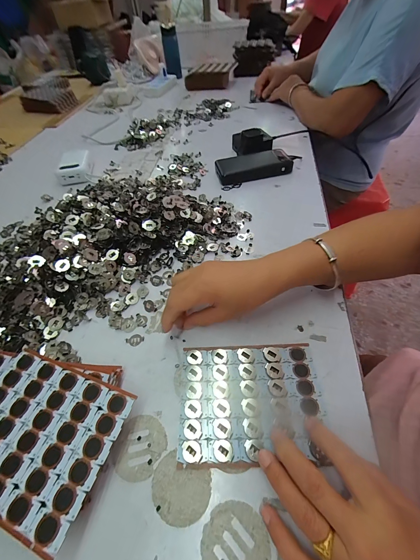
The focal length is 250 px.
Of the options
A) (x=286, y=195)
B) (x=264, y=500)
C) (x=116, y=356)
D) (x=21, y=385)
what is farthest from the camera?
(x=286, y=195)

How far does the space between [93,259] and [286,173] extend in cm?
41.9

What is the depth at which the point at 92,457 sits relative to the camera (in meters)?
0.211

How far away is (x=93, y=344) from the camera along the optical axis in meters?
0.320

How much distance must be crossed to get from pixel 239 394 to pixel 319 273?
0.162 meters

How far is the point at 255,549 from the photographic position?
0.646 ft

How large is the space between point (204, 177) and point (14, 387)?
18.96 inches

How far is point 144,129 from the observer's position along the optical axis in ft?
2.289

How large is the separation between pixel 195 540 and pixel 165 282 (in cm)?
27.5

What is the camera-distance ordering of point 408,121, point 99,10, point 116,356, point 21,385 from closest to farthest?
1. point 21,385
2. point 116,356
3. point 408,121
4. point 99,10

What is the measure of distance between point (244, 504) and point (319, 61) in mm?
1042

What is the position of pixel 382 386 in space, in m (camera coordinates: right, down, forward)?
(0.241, 0.148, 0.344)

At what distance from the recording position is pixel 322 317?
1.041ft

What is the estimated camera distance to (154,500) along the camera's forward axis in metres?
0.220

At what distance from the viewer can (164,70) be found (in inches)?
37.75

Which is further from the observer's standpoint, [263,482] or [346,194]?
[346,194]

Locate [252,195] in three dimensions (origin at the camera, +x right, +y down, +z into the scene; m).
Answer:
(0.084, -0.166, 0.485)

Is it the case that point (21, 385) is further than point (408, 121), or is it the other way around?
point (408, 121)

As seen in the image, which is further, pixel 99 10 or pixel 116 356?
pixel 99 10

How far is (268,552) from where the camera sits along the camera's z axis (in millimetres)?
196

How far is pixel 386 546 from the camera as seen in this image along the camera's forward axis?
159 mm

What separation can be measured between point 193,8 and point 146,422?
237.1 centimetres

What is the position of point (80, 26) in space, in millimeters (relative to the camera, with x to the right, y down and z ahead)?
(-637, -1251, 1218)
